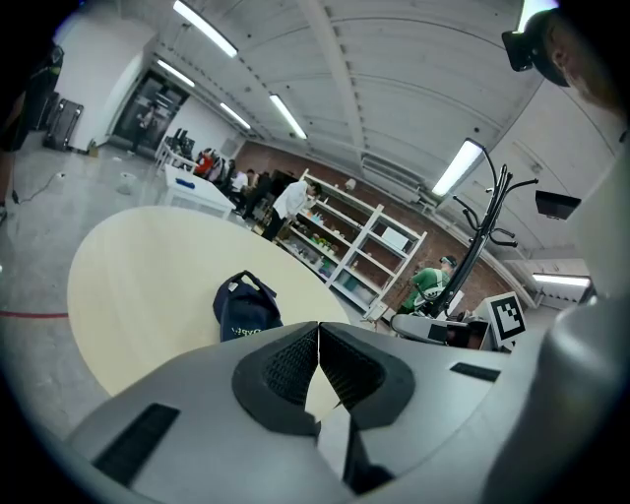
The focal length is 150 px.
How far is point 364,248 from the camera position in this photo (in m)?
3.31

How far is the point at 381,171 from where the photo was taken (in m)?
2.66

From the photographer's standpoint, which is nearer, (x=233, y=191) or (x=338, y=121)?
(x=338, y=121)

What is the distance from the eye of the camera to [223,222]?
777 millimetres

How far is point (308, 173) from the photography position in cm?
401.1

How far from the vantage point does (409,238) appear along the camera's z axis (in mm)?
2783

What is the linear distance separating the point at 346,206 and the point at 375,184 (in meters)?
0.87

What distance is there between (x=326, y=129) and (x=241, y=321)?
147.33 inches

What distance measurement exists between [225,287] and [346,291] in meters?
2.83

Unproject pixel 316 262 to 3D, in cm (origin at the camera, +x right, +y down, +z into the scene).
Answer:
(-1.8, 27.0, 325.2)

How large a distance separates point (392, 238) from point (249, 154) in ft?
19.11

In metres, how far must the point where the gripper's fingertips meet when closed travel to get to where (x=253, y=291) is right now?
0.33

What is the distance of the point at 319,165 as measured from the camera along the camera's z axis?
12.863 feet

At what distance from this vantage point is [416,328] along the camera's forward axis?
5.94 inches

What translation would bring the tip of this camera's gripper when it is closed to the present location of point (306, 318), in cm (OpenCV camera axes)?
(-4.4, 17.9, 36.7)

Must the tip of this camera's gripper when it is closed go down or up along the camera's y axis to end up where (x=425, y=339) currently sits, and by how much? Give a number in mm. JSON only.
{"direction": "down", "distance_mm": 52}

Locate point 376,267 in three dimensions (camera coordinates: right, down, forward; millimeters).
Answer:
(1337, 389, 3220)

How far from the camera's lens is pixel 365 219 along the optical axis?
3286mm

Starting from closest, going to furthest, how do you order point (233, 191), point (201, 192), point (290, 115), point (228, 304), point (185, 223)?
1. point (228, 304)
2. point (185, 223)
3. point (201, 192)
4. point (290, 115)
5. point (233, 191)

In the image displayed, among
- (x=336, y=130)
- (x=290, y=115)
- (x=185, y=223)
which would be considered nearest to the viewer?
(x=185, y=223)

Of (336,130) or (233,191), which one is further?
(233,191)

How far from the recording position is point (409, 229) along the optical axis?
2.48m

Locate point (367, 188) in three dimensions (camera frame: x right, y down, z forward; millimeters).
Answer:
(1228, -1506, 3383)

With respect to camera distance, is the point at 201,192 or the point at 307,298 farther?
the point at 201,192

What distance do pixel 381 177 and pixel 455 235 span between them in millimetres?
2021

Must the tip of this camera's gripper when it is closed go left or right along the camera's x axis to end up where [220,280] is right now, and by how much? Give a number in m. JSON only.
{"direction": "left", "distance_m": 0.291}

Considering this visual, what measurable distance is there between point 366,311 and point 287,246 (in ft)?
7.16
